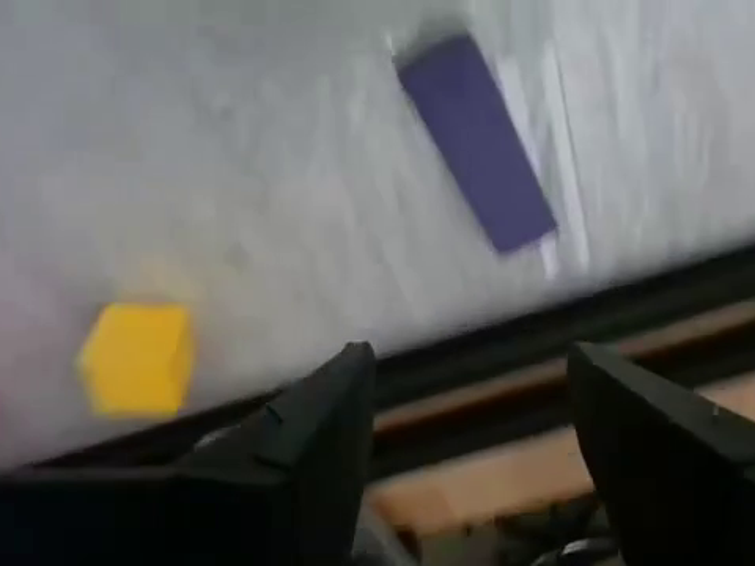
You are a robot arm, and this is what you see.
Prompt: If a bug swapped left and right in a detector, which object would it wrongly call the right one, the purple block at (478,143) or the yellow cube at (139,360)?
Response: the yellow cube

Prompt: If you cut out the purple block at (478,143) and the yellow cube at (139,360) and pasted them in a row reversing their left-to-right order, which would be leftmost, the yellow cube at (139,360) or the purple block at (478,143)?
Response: the purple block

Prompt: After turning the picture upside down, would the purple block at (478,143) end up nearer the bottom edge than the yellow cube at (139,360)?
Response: yes

